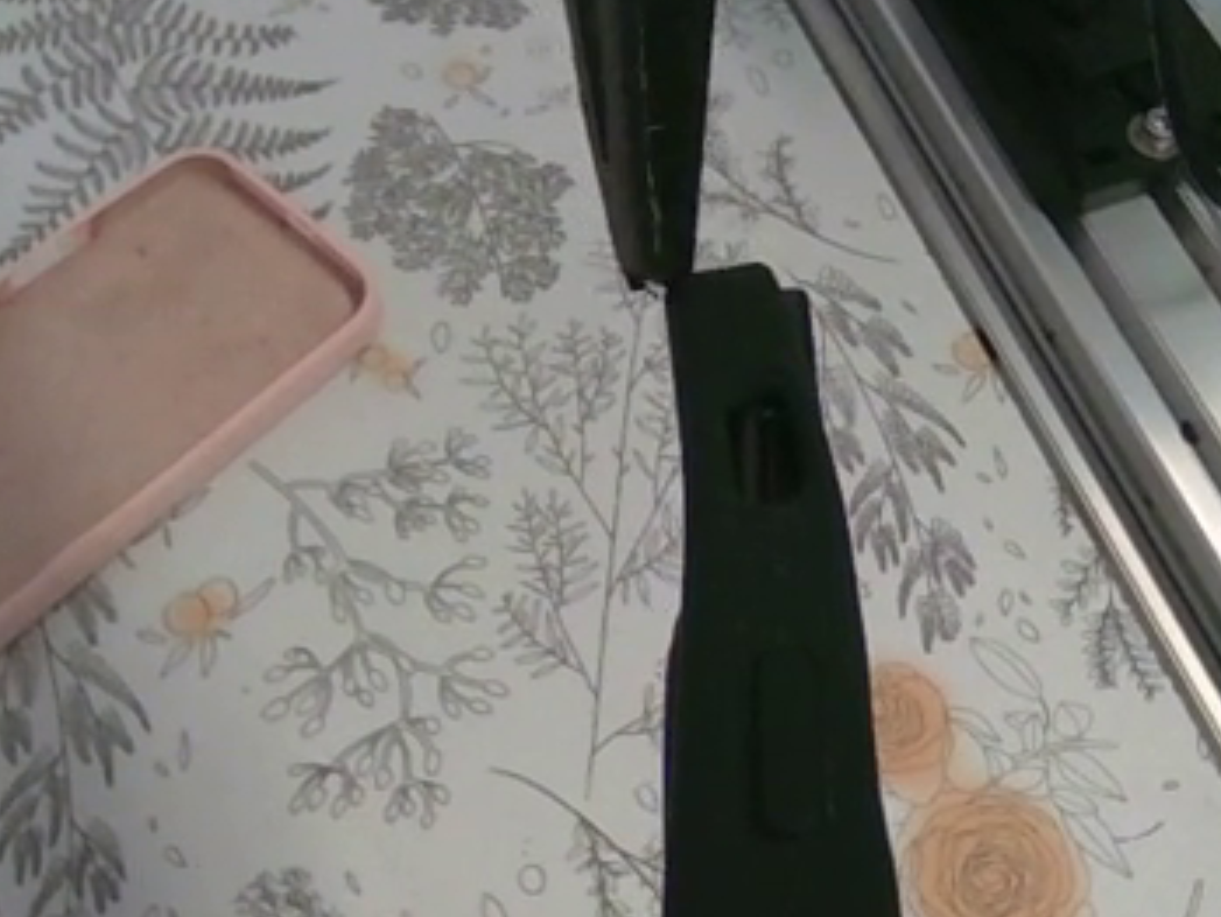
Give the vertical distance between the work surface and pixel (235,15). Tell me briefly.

Its height is 0.0 inches.

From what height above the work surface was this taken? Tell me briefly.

The camera is at 12.8 inches.

